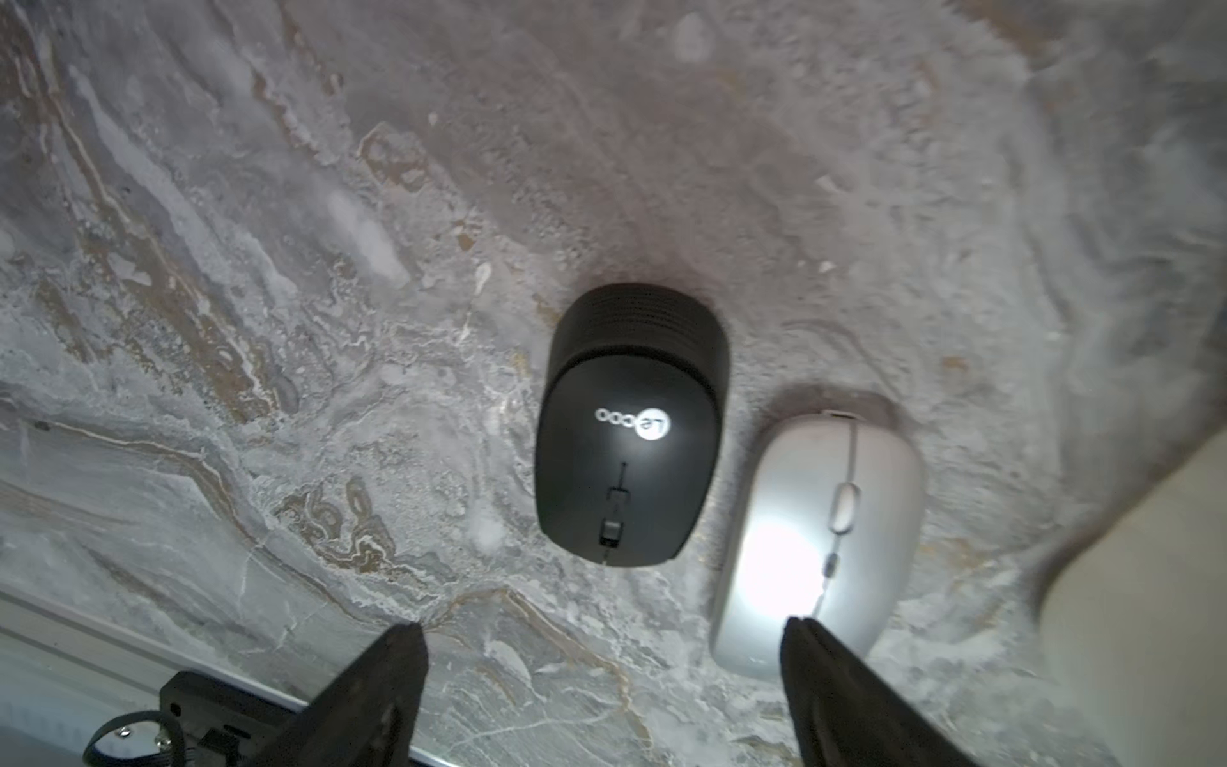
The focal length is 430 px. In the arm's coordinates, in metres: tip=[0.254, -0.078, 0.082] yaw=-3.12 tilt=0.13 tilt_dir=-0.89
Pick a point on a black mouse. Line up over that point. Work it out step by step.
Black mouse: at (631, 426)
Spot straight below the gripper: (614, 510)
Gap right in the picture ≈ 0.006 m
Gap up in the picture ≈ 0.029 m
Picture right, in the arm's axes = (cos(yaw), sin(yaw)) = (cos(-3.12), sin(-3.12)) = (-1.000, -0.022)
Picture up, in the arm's axes = (-sin(yaw), cos(yaw)) = (0.022, -1.000)
Move = gap right × picture right + gap up × picture up = 0.006 × (-1.000, -0.022) + 0.029 × (0.022, -1.000) = (-0.005, -0.029) m
Goal = tip + move = (0.254, -0.078) + (-0.005, -0.029) = (0.249, -0.107) m
Distance to move = √((-0.005)² + (-0.029)²) = 0.029 m
Lined up before moving (within 0.02 m)? 0.029 ≥ 0.02, so no
